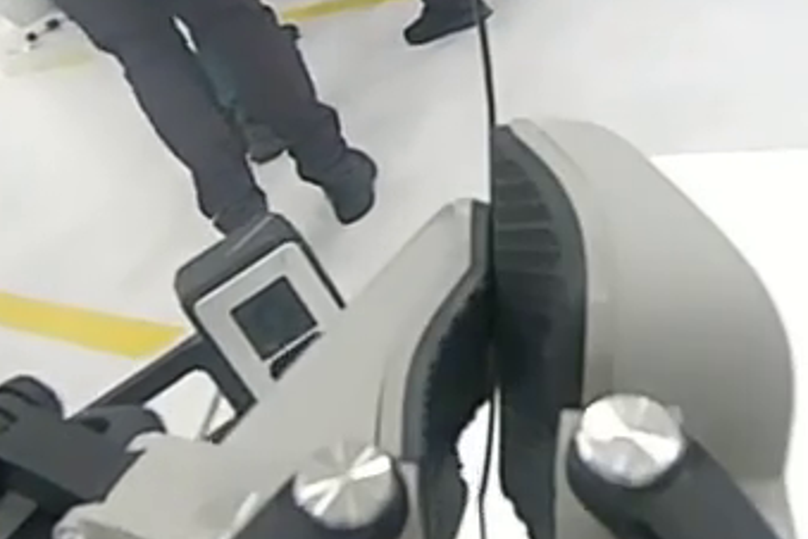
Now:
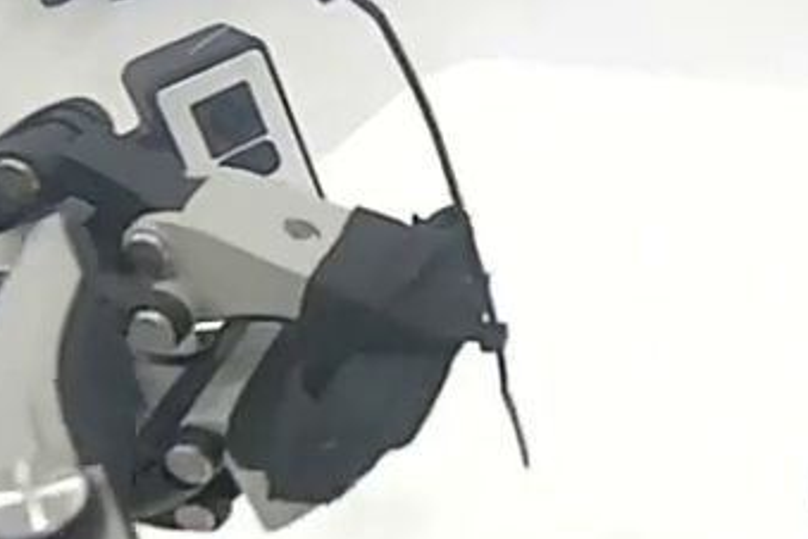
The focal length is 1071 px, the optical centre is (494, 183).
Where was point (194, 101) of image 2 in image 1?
[233, 306]
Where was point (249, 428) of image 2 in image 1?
moved
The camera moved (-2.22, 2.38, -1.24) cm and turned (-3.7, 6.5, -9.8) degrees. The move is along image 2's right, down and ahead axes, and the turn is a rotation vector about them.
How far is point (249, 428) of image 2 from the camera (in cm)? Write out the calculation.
Match in image 1: it moved, so can't triangulate
Depth ~ 17.6 cm
